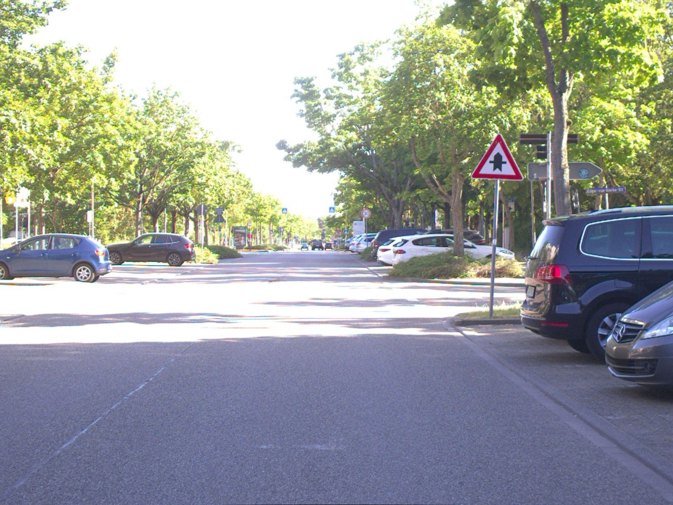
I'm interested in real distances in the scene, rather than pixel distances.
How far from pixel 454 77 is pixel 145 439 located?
111 ft

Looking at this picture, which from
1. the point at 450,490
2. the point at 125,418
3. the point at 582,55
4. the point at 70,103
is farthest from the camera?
the point at 70,103

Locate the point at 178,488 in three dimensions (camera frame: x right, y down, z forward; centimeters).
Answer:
(-94, 140, 863)

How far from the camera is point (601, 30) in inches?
993

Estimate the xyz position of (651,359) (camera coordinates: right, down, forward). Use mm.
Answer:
(2729, 915, 12492)

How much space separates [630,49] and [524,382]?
11.4m

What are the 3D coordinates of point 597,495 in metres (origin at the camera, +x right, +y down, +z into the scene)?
(1.56, 1.44, 8.59)

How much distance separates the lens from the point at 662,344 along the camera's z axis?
41.1 feet

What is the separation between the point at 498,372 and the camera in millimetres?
16141

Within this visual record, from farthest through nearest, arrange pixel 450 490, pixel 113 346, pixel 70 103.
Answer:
pixel 70 103
pixel 113 346
pixel 450 490

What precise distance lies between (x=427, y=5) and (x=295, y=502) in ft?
132

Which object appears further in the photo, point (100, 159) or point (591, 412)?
point (100, 159)

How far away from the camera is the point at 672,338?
1247 cm

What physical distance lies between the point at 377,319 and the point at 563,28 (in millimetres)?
6196

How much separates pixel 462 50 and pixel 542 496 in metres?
37.7

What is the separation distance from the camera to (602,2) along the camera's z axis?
24.4m

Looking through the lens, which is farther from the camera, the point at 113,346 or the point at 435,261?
the point at 435,261

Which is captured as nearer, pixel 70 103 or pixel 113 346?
pixel 113 346

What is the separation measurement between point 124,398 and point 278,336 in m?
8.18

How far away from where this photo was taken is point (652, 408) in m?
12.5

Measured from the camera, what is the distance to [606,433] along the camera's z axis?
1130 centimetres

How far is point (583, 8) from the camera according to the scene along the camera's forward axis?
25.4m

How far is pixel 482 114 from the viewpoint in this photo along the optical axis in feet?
157
